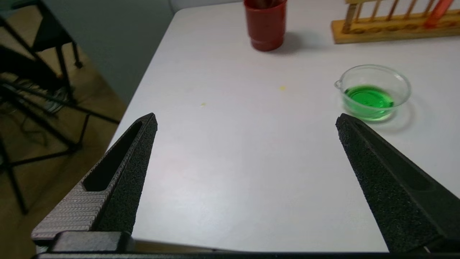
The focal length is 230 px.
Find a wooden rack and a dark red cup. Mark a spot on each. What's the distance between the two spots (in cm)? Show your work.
Wooden rack: pixel (392, 27), depth ~ 42.7 cm
Dark red cup: pixel (266, 20), depth ~ 41.5 cm
Difference in the image plane ~ 23.7 cm
Depth difference = 42.7 - 41.5 = 1.2 cm
Distance = sqrt(difference in the image plane**2 + depth difference**2) = sqrt(23.7**2 + 1.2**2) = 23.7 cm
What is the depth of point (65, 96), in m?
1.763
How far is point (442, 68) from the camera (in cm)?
36.9
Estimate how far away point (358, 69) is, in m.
0.348
